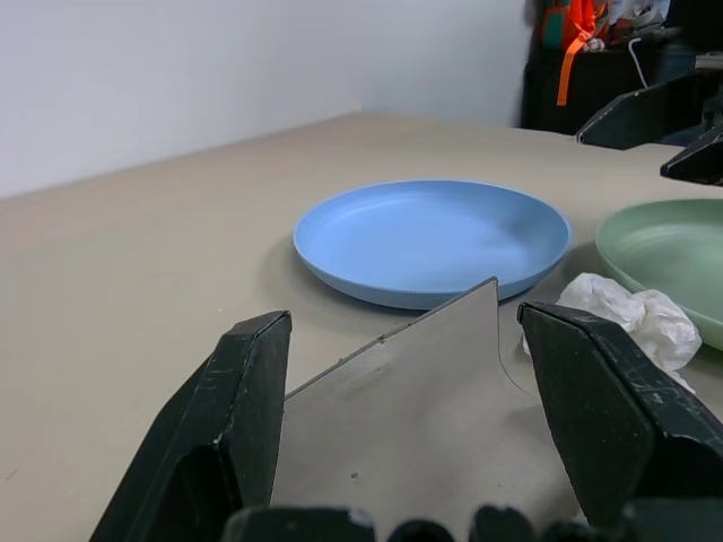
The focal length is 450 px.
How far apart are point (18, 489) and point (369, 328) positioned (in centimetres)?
16.6

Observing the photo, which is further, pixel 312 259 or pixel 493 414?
pixel 312 259

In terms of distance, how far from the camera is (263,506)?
2.90 inches

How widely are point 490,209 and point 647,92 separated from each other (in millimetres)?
151

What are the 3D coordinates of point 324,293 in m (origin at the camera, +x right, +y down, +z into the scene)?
(-0.024, 0.011, 0.283)

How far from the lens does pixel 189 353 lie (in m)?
0.234

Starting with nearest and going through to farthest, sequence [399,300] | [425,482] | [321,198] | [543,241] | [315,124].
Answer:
[425,482], [399,300], [543,241], [321,198], [315,124]

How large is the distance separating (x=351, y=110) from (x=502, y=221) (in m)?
0.594

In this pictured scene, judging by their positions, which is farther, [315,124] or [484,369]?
[315,124]

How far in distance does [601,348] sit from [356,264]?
238 mm

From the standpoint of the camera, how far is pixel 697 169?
0.188m

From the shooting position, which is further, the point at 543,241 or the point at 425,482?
the point at 543,241

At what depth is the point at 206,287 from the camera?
0.960 feet

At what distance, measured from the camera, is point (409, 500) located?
0.158 m

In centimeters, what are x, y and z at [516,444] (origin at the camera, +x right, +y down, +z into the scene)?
(6.0, 6.5, 17.3)

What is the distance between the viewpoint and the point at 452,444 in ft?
0.580

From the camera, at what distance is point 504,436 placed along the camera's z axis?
0.177 meters

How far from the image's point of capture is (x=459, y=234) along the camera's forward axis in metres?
0.346

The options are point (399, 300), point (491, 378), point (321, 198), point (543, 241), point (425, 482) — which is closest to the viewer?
point (425, 482)

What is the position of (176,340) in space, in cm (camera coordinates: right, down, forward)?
(-10.2, 3.5, 24.4)

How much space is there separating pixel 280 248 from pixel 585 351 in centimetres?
28.5

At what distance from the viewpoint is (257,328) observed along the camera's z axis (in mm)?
86

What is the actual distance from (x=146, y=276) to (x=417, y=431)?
0.738ft
